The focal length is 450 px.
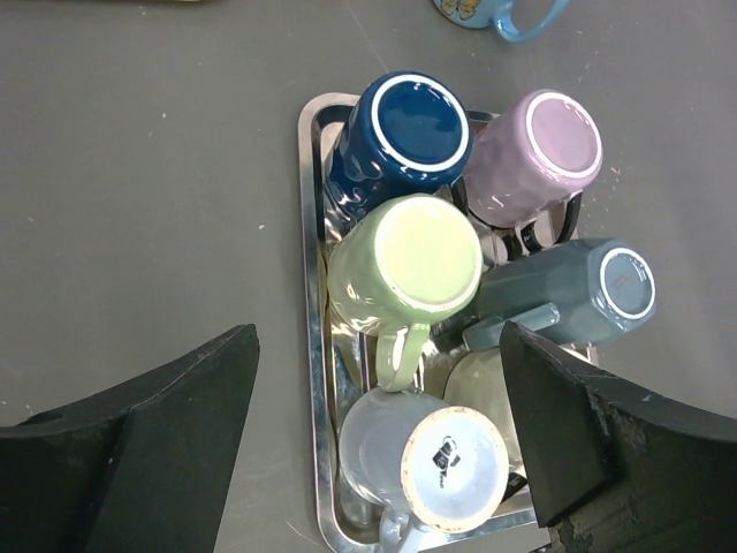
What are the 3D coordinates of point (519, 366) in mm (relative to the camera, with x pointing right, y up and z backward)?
(41, -25, -127)

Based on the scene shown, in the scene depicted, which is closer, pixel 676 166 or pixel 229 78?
pixel 229 78

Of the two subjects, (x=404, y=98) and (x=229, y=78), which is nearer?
(x=404, y=98)

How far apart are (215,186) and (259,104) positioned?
0.078 m

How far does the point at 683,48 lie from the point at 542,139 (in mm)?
393

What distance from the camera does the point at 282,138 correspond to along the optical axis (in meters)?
0.352

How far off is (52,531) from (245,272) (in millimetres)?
267

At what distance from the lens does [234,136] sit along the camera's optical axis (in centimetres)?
33.9

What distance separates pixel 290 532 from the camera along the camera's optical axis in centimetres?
29.7

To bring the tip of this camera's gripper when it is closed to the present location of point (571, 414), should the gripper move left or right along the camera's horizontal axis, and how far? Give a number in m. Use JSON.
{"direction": "right", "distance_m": 0.040}

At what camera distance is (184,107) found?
0.331m

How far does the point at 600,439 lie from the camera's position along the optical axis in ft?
0.263

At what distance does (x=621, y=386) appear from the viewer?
0.090 meters

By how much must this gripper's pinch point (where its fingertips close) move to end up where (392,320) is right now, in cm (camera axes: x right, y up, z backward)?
(1.0, -0.8, -13.1)

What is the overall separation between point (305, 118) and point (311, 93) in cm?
3.0

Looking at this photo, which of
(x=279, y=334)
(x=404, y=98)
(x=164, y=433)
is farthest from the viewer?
(x=279, y=334)

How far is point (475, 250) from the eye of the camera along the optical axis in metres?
0.283

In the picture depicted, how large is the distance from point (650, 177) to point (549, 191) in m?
0.235

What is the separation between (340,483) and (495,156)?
0.864 ft

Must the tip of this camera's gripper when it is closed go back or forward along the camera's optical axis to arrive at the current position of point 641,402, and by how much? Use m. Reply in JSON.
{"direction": "back", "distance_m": 0.068}

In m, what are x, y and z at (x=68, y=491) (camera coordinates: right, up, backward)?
(-0.042, -0.029, -0.061)

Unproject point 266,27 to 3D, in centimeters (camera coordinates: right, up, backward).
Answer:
(-8.9, 20.6, -36.8)

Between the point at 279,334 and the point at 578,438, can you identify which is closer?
the point at 578,438

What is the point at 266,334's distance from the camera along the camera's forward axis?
31.8cm

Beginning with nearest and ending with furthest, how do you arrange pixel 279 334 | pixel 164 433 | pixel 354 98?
pixel 164 433
pixel 279 334
pixel 354 98

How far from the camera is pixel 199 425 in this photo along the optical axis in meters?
0.102

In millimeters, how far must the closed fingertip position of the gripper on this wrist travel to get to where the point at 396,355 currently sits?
146
